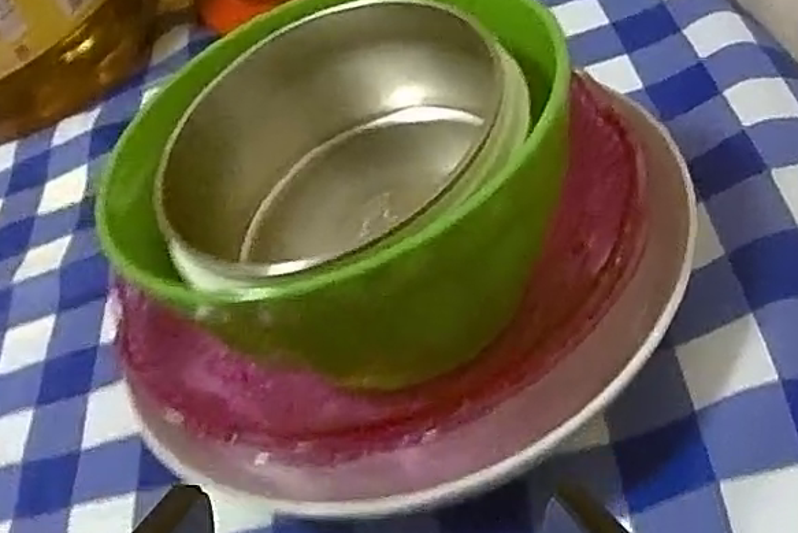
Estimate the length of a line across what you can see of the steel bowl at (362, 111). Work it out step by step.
Physical span: about 11.6 cm
Edge pixels: (159, 220), (499, 49)
Span in pixels = sqrt((499 - 159)^2 + (220 - 49)^2) = 381 px
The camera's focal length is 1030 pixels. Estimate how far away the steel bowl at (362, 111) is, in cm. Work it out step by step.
Depth = focal length * physical span / span in pixels = 1030 * 11.6 / 381 = 31.4 cm
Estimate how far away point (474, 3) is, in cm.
33.1
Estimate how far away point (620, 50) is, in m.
0.444
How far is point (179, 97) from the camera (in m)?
0.343
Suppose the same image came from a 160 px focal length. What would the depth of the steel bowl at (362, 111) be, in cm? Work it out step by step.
Depth = focal length * physical span / span in pixels = 160 * 11.6 / 381 = 4.9 cm
